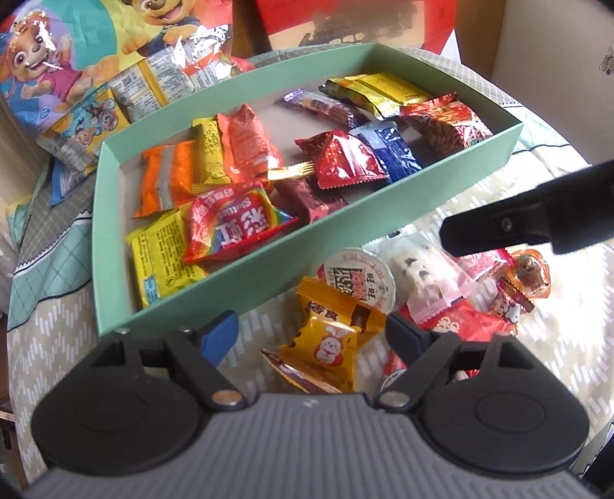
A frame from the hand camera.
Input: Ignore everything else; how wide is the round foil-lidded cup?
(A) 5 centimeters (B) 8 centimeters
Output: A
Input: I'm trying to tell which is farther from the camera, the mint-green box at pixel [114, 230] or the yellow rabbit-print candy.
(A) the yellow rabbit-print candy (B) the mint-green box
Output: B
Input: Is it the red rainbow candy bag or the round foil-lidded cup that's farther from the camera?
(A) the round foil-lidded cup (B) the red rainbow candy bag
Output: B
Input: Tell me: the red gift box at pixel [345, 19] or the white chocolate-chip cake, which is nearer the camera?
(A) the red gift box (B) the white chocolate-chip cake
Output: B
